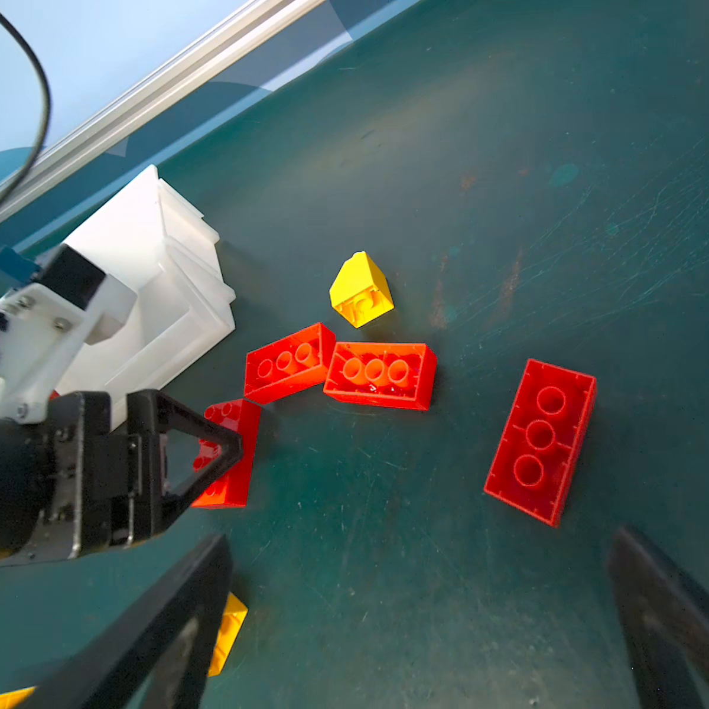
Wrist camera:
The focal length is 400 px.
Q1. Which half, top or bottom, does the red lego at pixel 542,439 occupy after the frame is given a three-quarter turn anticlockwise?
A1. Bottom.

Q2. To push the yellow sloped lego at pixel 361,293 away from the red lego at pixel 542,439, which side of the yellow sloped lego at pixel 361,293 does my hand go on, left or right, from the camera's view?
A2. Right.

